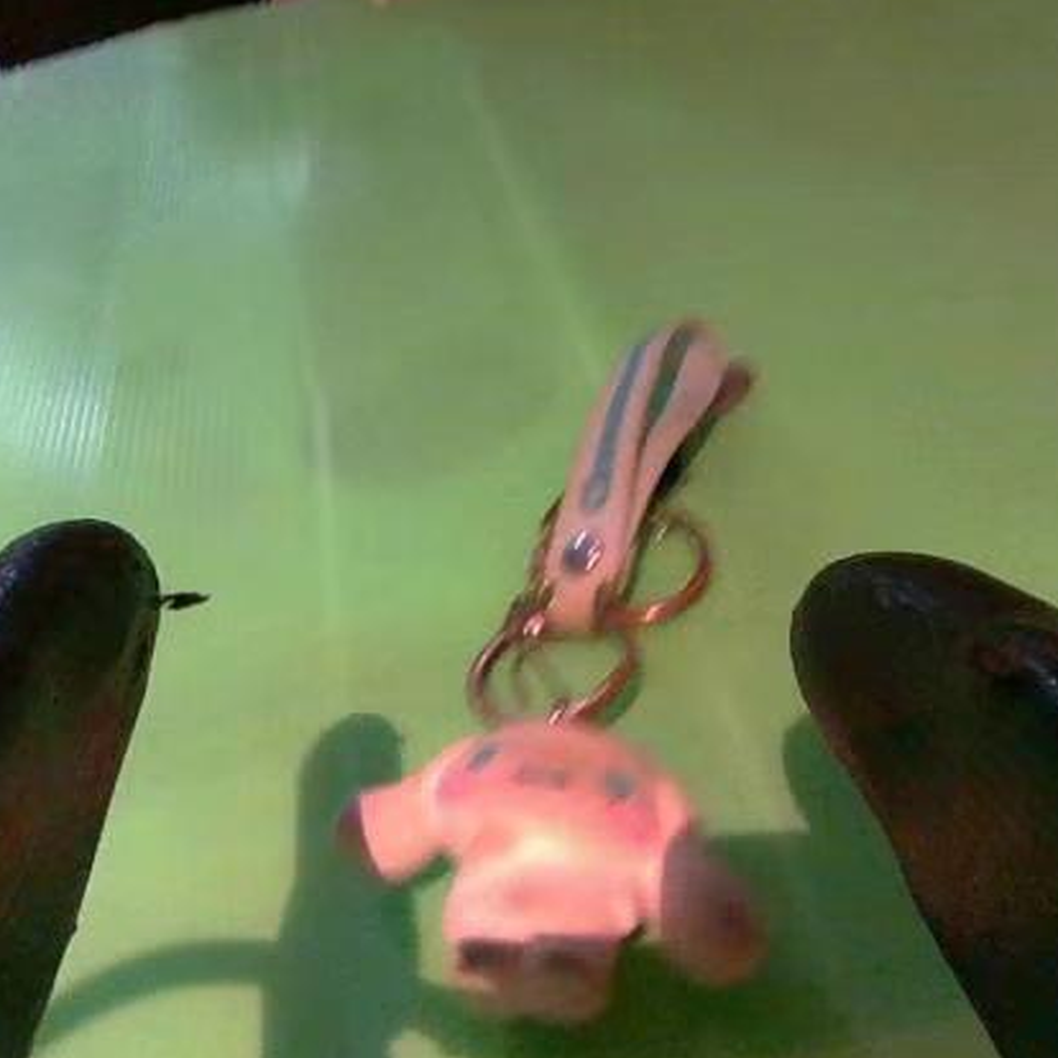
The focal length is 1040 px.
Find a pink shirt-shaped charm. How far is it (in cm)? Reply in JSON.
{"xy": [573, 842], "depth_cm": 12.0}
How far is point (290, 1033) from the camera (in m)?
0.14
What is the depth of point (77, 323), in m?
0.29
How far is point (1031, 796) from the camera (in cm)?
7.0
